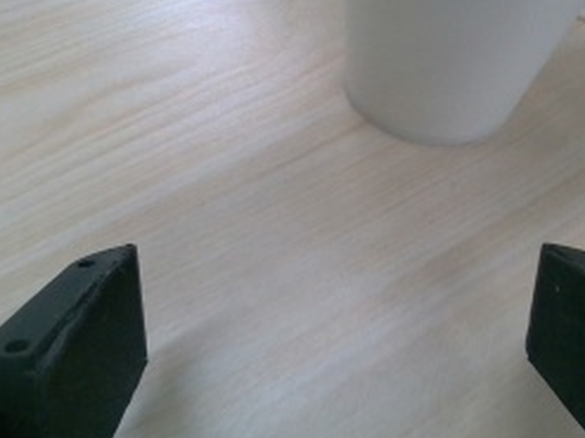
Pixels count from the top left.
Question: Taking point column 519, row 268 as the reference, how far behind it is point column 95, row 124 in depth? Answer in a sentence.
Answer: The depth gap between point column 519, row 268 and the farther point column 95, row 124 is 2.6 cm.

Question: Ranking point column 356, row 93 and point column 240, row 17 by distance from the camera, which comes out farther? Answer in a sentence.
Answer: Seen from the camera, of point column 356, row 93 and point column 240, row 17 the further one is point column 240, row 17.

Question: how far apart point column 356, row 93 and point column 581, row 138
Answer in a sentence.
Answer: The real-world distance between point column 356, row 93 and point column 581, row 138 is approximately 6.9 cm.

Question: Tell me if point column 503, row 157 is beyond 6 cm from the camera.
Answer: Yes

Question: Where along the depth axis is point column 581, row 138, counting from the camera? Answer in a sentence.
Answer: The picture puts point column 581, row 138 at a depth of 15.7 cm.

